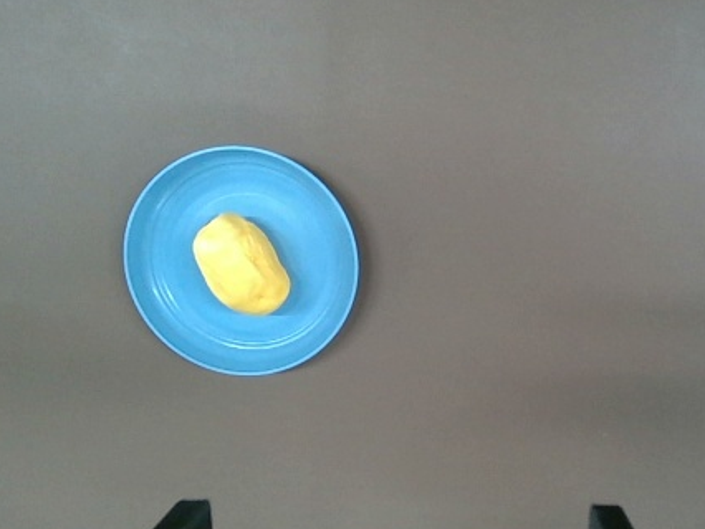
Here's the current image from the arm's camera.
**Question:** If this photo were printed on thin paper and viewed from the front, which side would the yellow potato be on, right or left?
**Answer:** left

**Question:** Is this statement true or false: the blue plate located at (252, 182) is larger than the yellow potato in real life?
**Answer:** true

